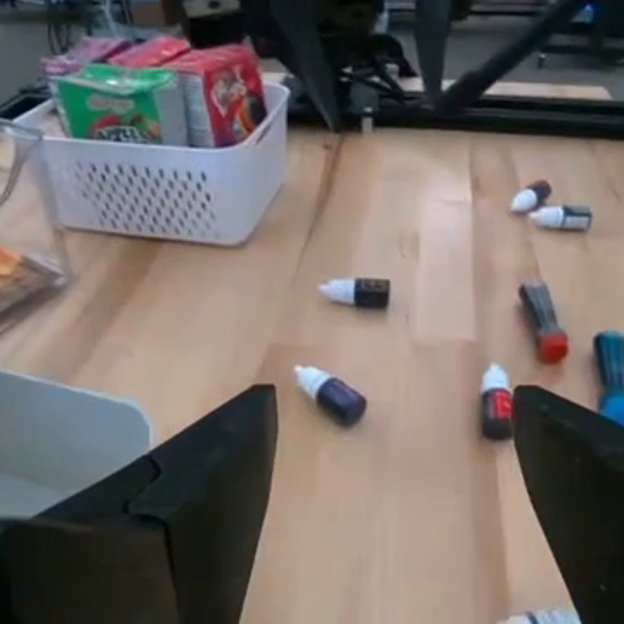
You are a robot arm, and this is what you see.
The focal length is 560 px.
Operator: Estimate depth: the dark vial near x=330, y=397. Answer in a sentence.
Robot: It's about 310 mm away.
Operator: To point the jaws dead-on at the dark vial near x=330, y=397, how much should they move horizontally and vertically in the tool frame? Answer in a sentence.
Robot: Move 21 mm to the left and 92 mm down.
